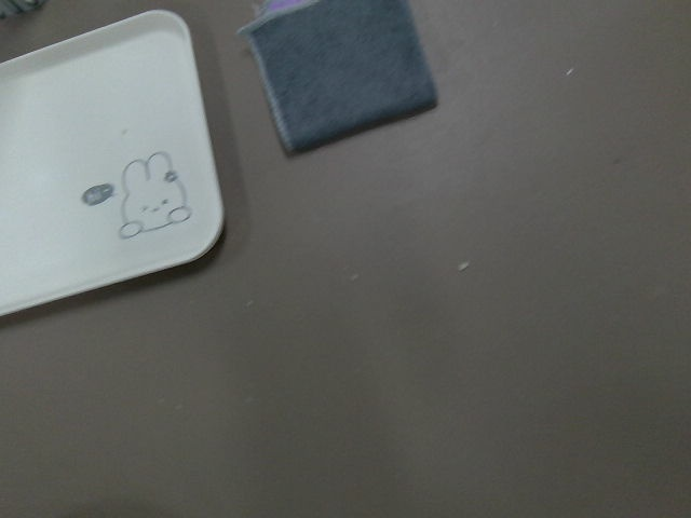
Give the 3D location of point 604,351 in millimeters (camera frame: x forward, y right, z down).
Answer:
(322, 166, 61)

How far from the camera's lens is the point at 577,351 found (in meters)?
0.324

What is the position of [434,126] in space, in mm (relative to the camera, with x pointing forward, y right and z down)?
(370, 65, -97)

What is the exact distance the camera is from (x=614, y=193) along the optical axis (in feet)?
1.117

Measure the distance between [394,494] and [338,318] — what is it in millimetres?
120

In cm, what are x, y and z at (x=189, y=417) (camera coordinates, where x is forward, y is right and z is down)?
(35.5, -11.2, 11.4)

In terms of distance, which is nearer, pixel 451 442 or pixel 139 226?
pixel 451 442

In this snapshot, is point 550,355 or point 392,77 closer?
point 550,355

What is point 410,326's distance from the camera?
0.344 m

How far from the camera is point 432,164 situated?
14.33 inches

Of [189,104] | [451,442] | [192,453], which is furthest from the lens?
[189,104]

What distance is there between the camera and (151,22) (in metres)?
0.416

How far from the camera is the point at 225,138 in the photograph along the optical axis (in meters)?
0.394

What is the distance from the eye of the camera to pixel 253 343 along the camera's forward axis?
1.175 feet

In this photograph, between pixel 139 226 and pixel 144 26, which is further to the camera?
pixel 144 26

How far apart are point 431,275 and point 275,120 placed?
0.559 ft

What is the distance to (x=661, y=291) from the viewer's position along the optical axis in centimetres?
32.4

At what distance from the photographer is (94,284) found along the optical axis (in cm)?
37.9

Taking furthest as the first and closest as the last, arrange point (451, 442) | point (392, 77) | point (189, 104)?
point (189, 104) > point (392, 77) > point (451, 442)

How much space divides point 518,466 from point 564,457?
0.094 feet

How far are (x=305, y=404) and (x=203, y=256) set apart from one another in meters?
0.134

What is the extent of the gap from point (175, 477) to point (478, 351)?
0.227 metres

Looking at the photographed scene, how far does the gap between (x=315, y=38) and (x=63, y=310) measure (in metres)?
0.289
